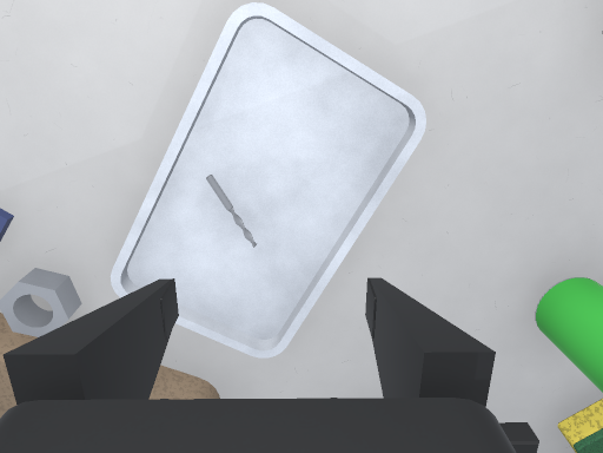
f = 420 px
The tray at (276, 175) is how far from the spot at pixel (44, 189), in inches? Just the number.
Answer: 5.8
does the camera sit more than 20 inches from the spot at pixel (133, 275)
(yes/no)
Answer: No.
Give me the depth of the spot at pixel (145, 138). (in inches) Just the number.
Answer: 10.2
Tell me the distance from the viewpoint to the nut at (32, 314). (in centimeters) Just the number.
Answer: 28.7
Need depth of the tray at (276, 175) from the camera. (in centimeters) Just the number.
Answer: 26.8
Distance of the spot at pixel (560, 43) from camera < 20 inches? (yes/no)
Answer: Yes.
